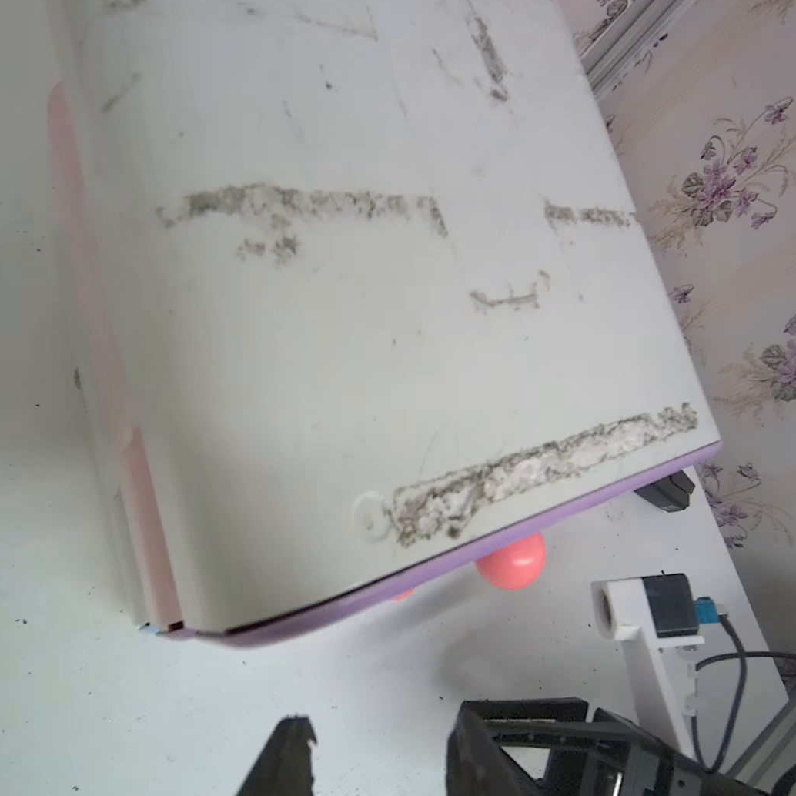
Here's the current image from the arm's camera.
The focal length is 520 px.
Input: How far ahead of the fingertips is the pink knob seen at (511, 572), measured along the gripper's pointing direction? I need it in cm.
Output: Approximately 7.0 cm.
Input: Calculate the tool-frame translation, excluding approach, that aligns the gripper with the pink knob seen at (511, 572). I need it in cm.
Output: Move 4.2 cm to the right and 2.3 cm down.
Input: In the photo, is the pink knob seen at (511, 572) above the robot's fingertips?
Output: Yes.
